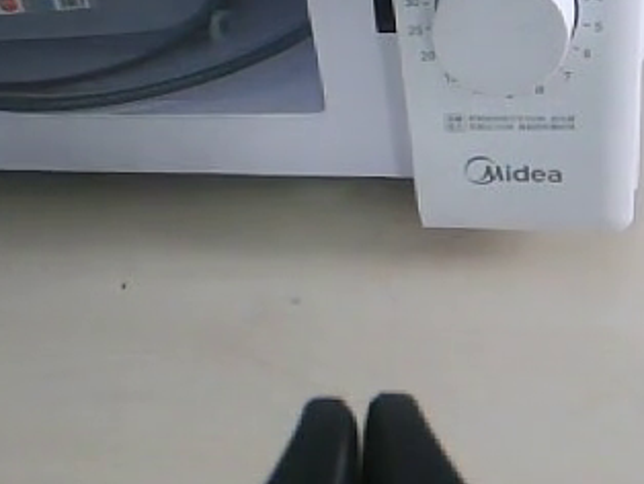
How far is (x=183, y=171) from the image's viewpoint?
0.449 metres

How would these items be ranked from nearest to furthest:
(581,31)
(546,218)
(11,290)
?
(581,31) < (546,218) < (11,290)

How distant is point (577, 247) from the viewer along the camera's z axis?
1.327 feet

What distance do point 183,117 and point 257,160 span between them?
0.036 metres

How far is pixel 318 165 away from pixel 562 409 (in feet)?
0.475

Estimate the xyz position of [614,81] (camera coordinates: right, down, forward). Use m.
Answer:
(0.098, -0.054, 0.334)

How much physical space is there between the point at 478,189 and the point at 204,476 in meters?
0.143

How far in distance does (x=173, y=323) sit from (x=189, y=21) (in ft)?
0.484

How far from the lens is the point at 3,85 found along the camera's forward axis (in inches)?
18.28

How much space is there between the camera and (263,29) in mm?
460

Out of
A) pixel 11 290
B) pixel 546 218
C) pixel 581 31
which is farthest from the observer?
pixel 11 290

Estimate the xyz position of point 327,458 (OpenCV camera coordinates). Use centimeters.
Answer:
(0.1, 2.1, 9.9)

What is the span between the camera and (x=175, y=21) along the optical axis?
464 mm

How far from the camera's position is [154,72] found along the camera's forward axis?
0.455 meters

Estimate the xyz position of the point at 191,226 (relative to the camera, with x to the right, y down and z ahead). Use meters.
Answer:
(-0.058, -0.007, 0.456)

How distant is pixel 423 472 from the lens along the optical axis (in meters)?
0.097

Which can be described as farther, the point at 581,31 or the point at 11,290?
the point at 11,290

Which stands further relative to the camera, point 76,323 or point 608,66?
point 76,323

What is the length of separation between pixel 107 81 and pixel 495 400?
228 millimetres

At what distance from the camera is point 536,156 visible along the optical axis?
36.1cm

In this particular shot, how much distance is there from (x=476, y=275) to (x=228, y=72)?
139 millimetres

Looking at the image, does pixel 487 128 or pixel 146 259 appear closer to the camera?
pixel 487 128

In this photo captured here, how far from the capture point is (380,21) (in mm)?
356
